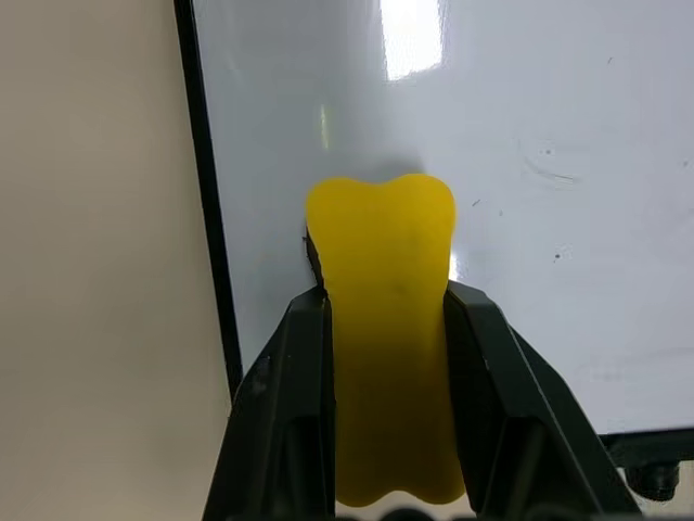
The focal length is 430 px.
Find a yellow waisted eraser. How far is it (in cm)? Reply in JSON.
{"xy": [380, 236], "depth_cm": 8.6}
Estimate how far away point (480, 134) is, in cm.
9.8
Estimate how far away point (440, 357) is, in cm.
8.4
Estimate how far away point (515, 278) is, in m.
0.10
